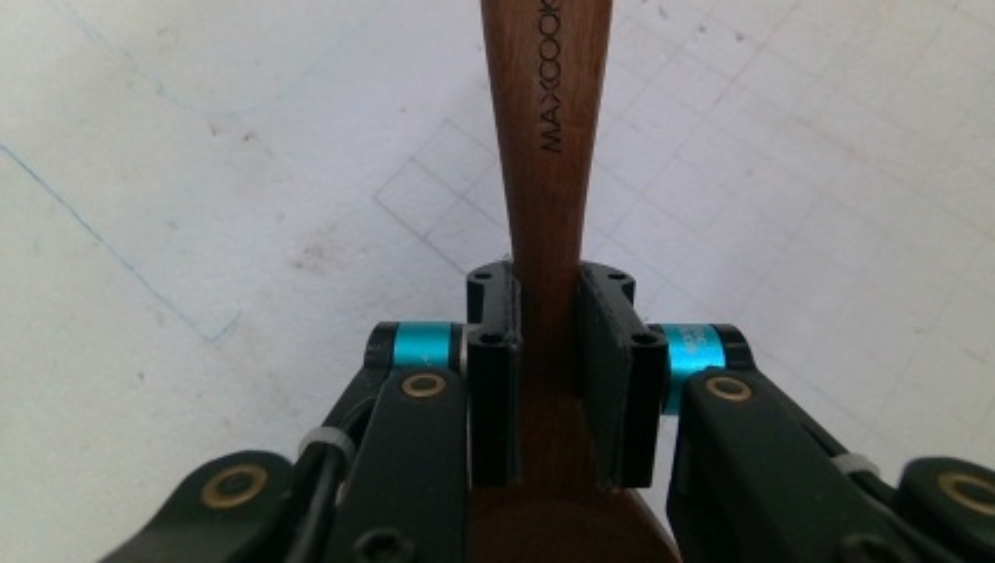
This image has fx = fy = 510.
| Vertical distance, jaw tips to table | 4.9 centimetres |
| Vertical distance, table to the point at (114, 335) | 0.0 centimetres |
